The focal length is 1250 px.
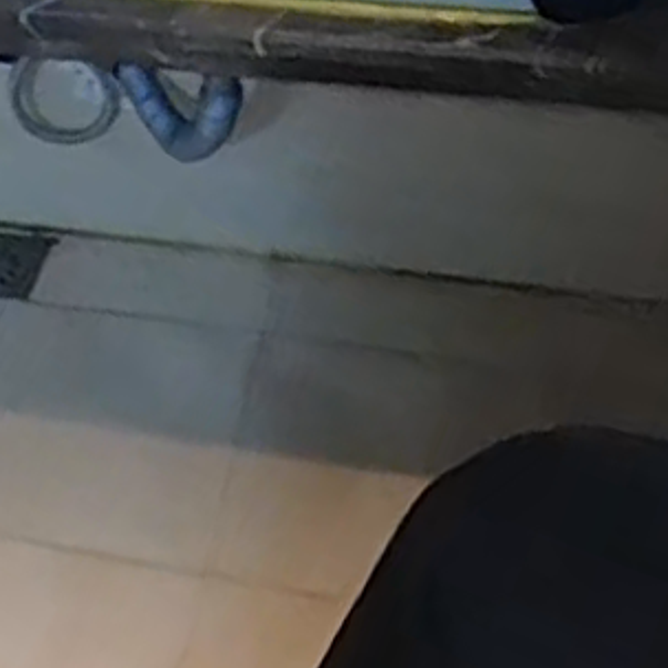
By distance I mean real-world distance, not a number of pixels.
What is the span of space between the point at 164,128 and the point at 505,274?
1.341ft

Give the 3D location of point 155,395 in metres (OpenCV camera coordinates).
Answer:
(-0.188, 0.065, 1.318)

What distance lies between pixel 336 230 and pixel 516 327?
0.206 meters

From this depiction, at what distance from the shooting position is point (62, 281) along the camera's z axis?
1.332 meters

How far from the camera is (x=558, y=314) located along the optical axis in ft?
4.291

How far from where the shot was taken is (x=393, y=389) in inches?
51.38

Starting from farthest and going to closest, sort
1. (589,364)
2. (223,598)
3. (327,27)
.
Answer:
(589,364) > (223,598) > (327,27)

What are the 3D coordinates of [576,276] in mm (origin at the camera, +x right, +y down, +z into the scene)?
(245, -61, 1317)

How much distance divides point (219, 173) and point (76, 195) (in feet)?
0.540

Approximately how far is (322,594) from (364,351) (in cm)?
27.5

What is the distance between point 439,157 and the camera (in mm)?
1192

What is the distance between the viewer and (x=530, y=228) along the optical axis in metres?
1.268

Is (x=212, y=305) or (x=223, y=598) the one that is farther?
(x=212, y=305)

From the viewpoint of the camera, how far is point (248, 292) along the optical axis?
1307 millimetres

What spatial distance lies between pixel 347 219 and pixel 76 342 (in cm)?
31.9

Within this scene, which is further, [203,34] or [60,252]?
[60,252]

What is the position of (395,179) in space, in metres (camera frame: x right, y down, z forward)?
(0.061, -0.152, 1.236)

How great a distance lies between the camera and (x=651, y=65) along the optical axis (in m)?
0.584

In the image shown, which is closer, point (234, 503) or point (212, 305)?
point (234, 503)

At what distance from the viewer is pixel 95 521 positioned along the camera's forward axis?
1138 millimetres

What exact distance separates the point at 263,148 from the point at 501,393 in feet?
1.114

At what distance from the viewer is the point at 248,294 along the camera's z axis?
1306 mm

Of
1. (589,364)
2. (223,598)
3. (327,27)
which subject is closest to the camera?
(327,27)
